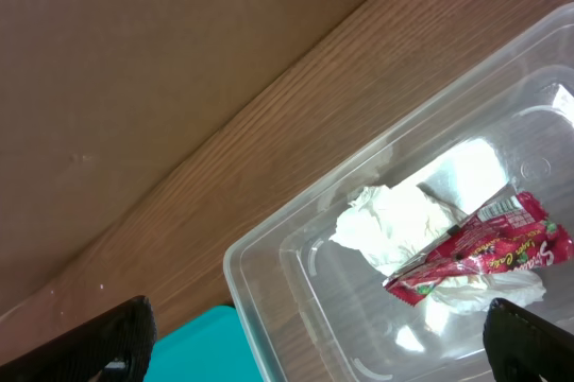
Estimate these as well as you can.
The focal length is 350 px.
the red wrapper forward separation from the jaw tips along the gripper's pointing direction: 14 centimeters
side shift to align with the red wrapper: 14 centimeters to the right
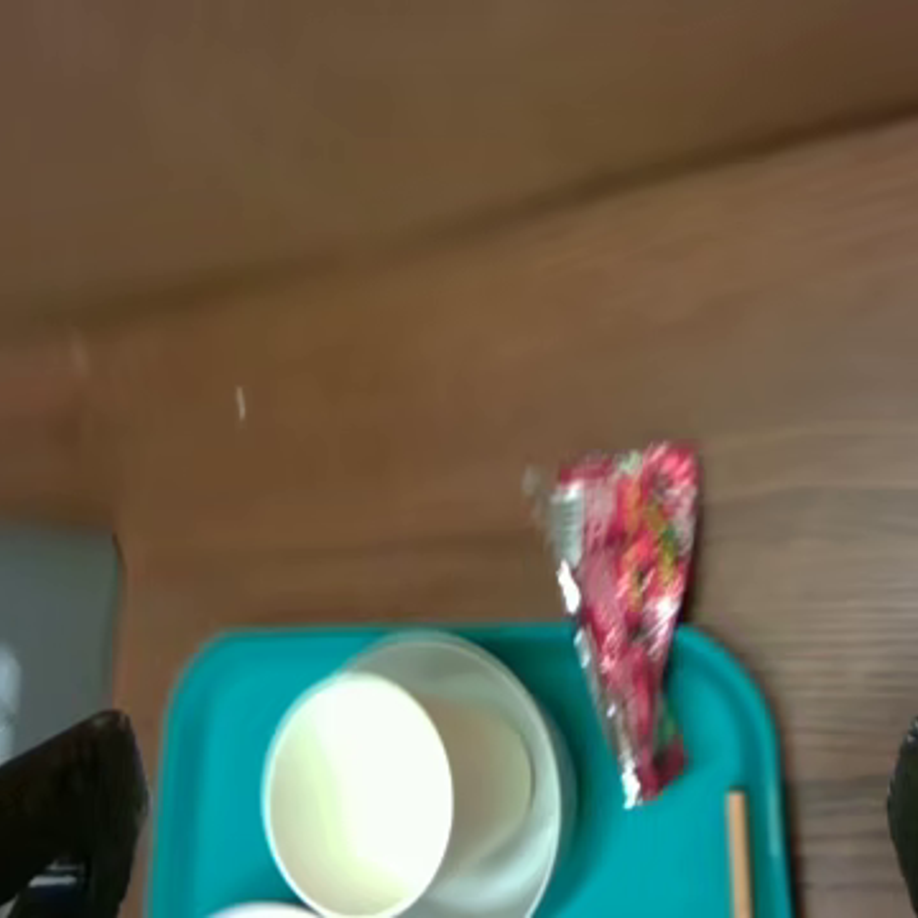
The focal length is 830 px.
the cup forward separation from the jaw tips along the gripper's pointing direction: 13 centimeters
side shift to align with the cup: 4 centimeters to the left
